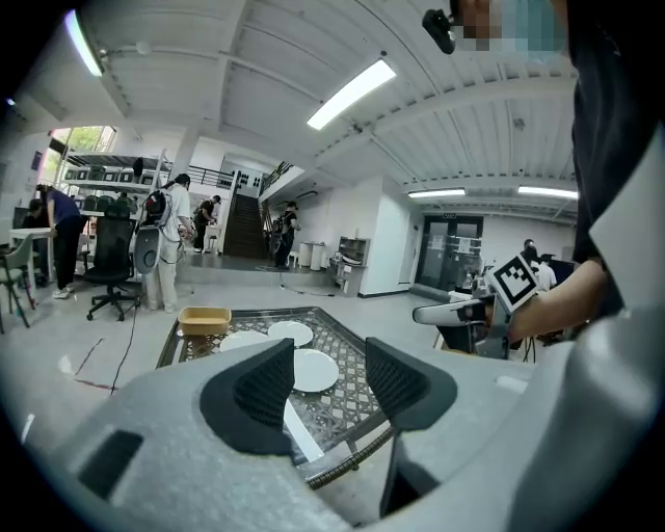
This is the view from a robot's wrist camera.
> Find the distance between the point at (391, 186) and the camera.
roughly 3.50 m
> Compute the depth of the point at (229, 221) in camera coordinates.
roughly 4.11 m
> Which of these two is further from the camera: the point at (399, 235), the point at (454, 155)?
the point at (399, 235)
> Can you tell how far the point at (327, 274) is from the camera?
roughly 3.96 m
